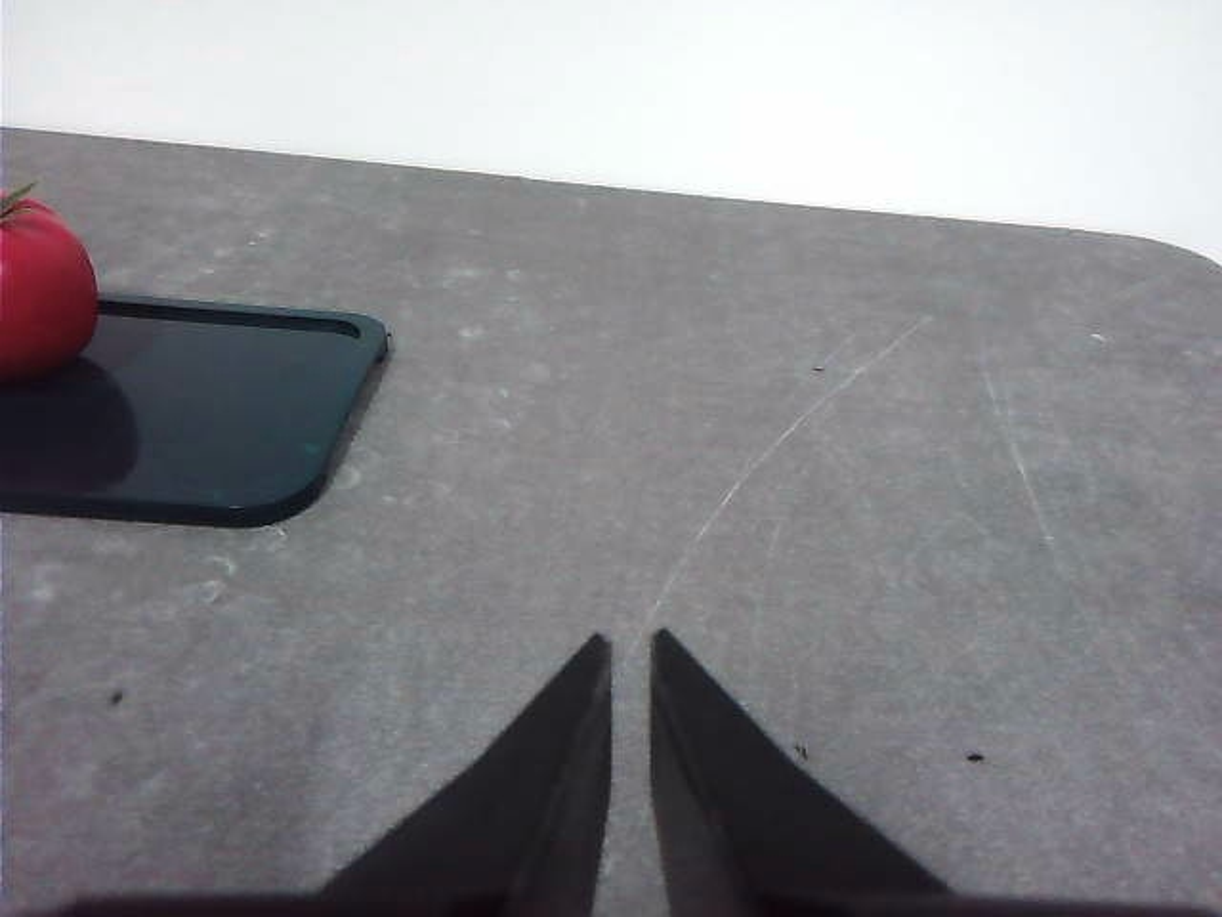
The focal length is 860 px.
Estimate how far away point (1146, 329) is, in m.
0.55
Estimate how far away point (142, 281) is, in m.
0.46
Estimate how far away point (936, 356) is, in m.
0.49
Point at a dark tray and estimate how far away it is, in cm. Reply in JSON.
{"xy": [201, 411], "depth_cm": 35.5}
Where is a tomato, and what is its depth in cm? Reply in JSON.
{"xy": [48, 287], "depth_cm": 33.9}
